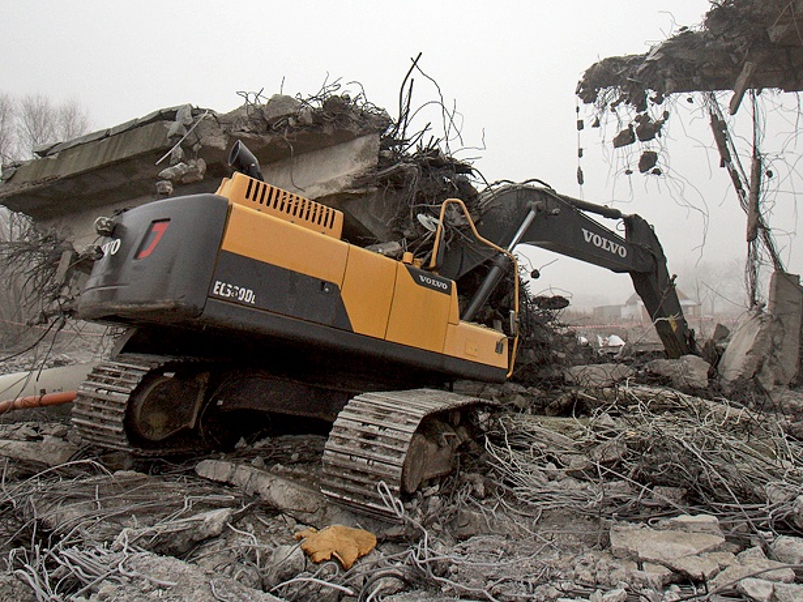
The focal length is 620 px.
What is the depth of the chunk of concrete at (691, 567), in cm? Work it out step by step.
Edges: (665, 566), (719, 566)
Real span ≈ 19.8 cm
Span in the image = 719 - 665 = 54 px
Depth = focal length · real span / span in the image = 620 · 19.8 / 54 = 227.3 cm
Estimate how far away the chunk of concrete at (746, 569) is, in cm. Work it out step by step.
Edges: (707, 585), (794, 572)
Real span ≈ 31.4 cm
Span in the image = √((794 - 707)² + (585 - 572)²) = 88 px
Depth = focal length · real span / span in the image = 620 · 31.4 / 88 = 221.2 cm
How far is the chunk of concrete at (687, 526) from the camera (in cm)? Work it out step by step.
Edges: (660, 523), (722, 532)
Real span ≈ 27.2 cm
Span in the image = √((722 - 660)² + (532 - 523)²) = 63 px
Depth = focal length · real span / span in the image = 620 · 27.2 / 63 = 267.7 cm
